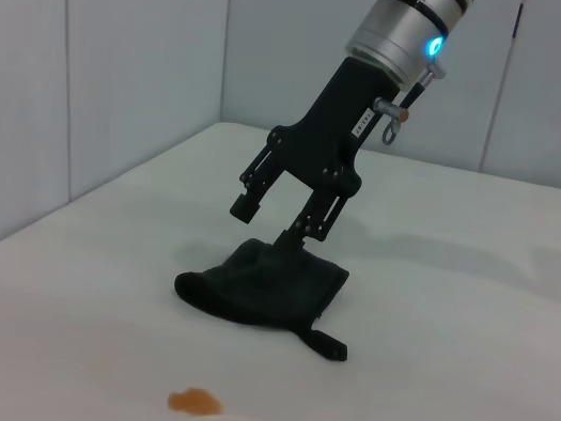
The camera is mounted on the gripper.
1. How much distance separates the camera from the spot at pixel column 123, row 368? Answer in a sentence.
The z-distance from the camera to the spot at pixel column 123, row 368 is 443 millimetres.
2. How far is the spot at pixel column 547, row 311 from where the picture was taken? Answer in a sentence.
Looking through the camera, the spot at pixel column 547, row 311 is about 585 millimetres away.
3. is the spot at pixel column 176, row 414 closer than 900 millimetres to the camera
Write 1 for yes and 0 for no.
1
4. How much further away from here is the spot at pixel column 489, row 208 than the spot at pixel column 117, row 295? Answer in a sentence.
The additional distance from the camera to the spot at pixel column 489, row 208, beyond the spot at pixel column 117, row 295, is 273 millimetres.
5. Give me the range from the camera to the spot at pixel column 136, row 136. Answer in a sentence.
The camera is separated from the spot at pixel column 136, row 136 by 761 millimetres.
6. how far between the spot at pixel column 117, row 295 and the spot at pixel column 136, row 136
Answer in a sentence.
The spot at pixel column 117, row 295 and the spot at pixel column 136, row 136 sit about 289 millimetres from each other.
